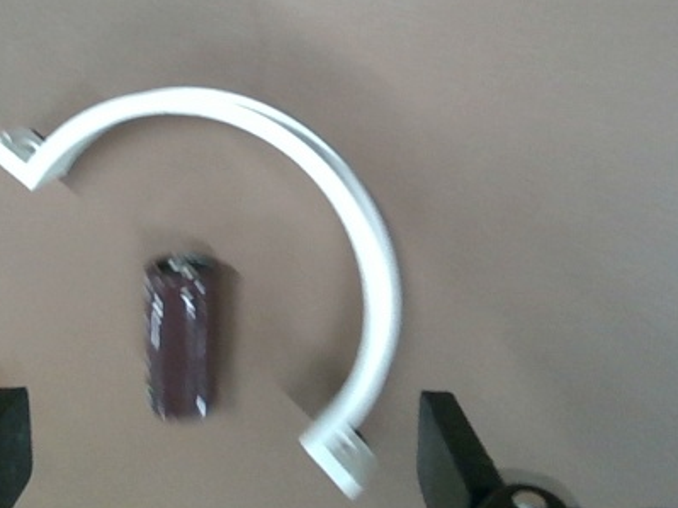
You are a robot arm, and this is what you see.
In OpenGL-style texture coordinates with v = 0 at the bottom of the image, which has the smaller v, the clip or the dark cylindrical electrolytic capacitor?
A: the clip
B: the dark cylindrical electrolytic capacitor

B

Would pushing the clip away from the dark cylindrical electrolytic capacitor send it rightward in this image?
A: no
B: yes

B

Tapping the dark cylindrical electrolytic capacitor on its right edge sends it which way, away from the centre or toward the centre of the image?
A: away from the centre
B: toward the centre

A

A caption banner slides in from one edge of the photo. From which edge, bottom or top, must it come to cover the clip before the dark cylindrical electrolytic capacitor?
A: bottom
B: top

B

